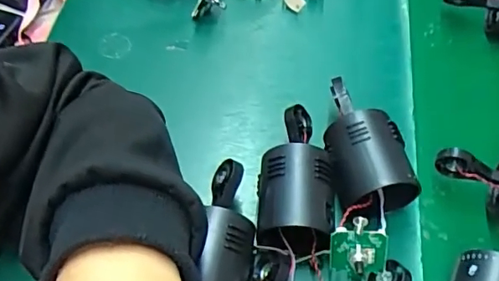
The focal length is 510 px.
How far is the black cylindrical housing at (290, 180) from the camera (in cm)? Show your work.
Endpoints: (299, 104), (296, 255)
Real span ≈ 11.2 cm
Span in pixels = √((299 − 296)² + (255 − 104)²) = 151 px
Distance = focal length × real span ÷ span in pixels = 510 × 11.2 ÷ 151 = 37.8 cm
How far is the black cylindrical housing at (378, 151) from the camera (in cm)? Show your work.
Endpoints: (333, 78), (405, 206)
Real span ≈ 11.4 cm
Span in pixels = √((405 − 333)² + (206 − 78)²) = 147 px
Distance = focal length × real span ÷ span in pixels = 510 × 11.4 ÷ 147 = 39.6 cm
